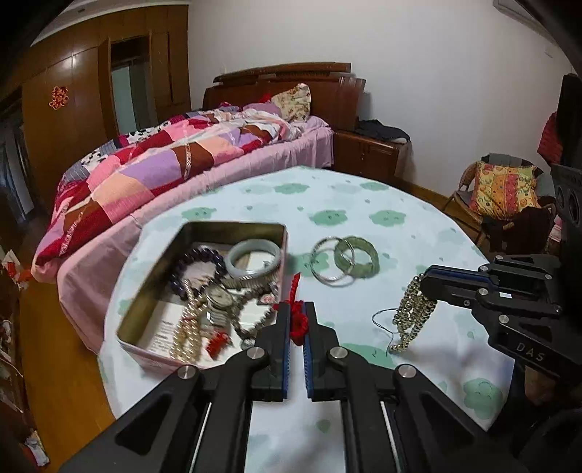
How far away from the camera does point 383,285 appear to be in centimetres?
26.2

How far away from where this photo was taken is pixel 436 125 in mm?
1298

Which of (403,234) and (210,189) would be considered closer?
(403,234)

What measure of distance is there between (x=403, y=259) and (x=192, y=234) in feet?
1.008

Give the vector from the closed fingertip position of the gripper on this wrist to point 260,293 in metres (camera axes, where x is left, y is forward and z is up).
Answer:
(0.037, 0.121, -0.014)

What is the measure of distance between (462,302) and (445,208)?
1.241 m

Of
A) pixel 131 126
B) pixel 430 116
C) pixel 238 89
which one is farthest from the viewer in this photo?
pixel 131 126

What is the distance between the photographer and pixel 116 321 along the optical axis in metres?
0.202

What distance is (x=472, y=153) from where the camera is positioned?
48.28 inches

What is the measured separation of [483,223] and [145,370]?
1152 millimetres

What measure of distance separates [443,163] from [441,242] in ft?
5.414

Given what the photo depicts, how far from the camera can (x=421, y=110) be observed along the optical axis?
130.5cm

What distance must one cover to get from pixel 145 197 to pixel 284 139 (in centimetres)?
91.4

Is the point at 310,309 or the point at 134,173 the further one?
the point at 134,173

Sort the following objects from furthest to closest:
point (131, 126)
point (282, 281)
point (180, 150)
1. point (131, 126)
2. point (180, 150)
3. point (282, 281)

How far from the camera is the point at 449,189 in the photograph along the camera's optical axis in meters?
1.520

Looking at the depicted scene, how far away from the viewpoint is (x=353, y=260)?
0.295m

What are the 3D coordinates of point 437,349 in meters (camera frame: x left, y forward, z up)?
(-0.154, 0.186, -0.105)

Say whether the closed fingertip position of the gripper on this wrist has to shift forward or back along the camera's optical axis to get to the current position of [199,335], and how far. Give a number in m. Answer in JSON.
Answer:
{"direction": "forward", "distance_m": 0.069}

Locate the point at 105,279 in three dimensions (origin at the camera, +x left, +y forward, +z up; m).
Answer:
(0.679, 0.591, -0.105)

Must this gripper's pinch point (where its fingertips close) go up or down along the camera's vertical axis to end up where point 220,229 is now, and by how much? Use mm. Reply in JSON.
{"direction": "up", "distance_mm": 64}

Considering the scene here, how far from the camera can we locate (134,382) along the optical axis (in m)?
0.148

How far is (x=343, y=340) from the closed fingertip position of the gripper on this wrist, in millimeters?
108

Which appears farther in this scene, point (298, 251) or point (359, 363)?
point (298, 251)

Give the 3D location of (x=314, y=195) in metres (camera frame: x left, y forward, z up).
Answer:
(-0.041, 0.424, 0.108)

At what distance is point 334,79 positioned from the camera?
1.409m

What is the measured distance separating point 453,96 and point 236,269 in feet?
6.367
